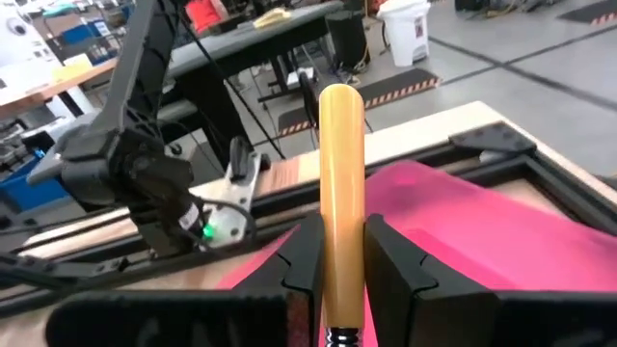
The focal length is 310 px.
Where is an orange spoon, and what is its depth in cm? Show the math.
Position in the image: (341, 183)
Edges: (321, 215), (363, 215)
Apparent size = 363 − 321 = 42 px
Actual size ≈ 1.4 cm
Distance = focal length × actual size / apparent size = 310 × 1.4 / 42 = 10.3 cm
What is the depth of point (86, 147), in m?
0.266
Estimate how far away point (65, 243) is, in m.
0.454
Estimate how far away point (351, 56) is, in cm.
327.2
